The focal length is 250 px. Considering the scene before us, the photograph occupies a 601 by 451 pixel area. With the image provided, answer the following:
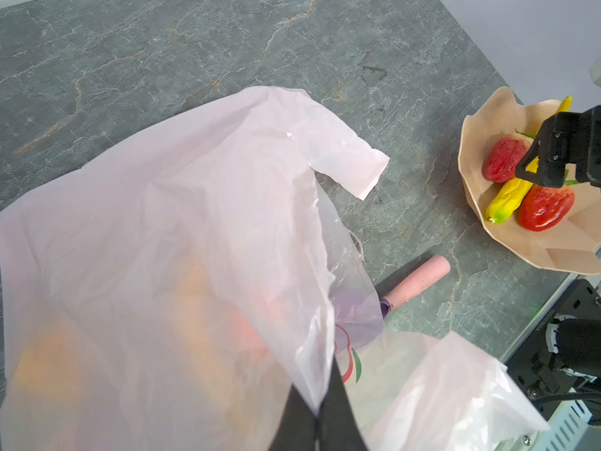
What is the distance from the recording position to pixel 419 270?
0.312m

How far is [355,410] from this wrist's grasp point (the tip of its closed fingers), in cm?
21.1

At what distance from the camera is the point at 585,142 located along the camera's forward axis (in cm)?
21.3

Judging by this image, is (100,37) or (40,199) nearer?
(40,199)

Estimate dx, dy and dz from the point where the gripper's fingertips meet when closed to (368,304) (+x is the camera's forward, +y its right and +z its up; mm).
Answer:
(191, 74, -35)

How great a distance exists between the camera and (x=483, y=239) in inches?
14.11

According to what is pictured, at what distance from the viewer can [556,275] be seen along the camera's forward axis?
1.191ft

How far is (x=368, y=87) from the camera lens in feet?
1.284

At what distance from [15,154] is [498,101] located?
0.614 metres

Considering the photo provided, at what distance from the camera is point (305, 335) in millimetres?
89

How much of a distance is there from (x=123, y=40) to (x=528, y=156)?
512 mm

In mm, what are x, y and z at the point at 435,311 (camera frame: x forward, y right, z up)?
(322, 175, -104)

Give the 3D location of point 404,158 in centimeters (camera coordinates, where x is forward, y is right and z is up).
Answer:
(37.0, 15.6, 9.3)

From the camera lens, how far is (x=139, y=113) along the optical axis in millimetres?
322

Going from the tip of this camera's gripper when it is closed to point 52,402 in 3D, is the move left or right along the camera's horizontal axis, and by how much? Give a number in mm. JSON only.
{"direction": "left", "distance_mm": 235}

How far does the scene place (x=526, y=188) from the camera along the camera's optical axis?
1.108ft

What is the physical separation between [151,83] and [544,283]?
60.6 centimetres

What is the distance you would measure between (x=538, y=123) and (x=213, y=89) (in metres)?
0.477

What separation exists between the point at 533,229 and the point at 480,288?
0.117 meters

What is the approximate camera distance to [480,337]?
321 mm

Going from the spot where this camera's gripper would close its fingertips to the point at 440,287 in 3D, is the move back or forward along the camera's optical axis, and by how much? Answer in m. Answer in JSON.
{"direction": "forward", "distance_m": 0.235}

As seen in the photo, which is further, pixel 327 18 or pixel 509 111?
pixel 327 18

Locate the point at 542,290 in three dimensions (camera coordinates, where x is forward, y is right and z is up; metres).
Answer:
(0.353, 0.350, -0.088)

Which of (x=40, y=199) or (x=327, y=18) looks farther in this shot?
(x=327, y=18)

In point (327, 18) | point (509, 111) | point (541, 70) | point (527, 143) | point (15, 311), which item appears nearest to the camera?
point (15, 311)

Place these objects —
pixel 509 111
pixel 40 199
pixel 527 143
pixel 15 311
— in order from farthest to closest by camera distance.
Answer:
1. pixel 509 111
2. pixel 527 143
3. pixel 40 199
4. pixel 15 311

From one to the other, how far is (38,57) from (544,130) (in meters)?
0.581
